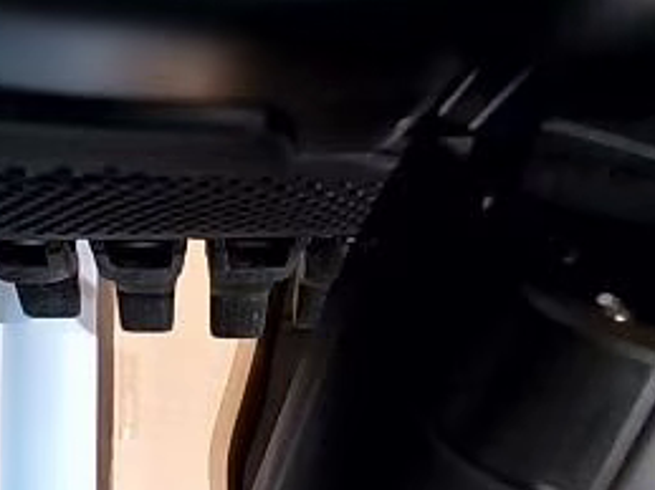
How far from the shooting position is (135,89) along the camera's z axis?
5.2 cm

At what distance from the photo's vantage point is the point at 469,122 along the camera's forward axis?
0.058m

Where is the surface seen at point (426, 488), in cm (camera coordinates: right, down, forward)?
(0.6, 1.5, 4.6)

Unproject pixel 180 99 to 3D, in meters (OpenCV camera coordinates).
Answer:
(-0.010, -0.010, 0.053)

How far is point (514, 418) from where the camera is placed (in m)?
0.045

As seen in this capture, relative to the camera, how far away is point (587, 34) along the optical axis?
53 mm

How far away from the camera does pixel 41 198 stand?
8.2 cm

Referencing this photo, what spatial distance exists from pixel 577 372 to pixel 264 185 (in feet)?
0.135

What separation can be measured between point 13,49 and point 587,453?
1.66 inches

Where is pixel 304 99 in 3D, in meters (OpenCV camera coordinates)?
(-0.002, -0.009, 0.054)

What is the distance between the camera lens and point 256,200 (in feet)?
0.277

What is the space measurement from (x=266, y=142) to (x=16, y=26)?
0.018m

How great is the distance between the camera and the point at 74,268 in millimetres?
141

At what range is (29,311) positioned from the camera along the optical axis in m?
0.151

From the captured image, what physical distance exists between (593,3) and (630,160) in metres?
0.010

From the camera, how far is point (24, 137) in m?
0.055

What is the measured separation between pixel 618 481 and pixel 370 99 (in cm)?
2.8
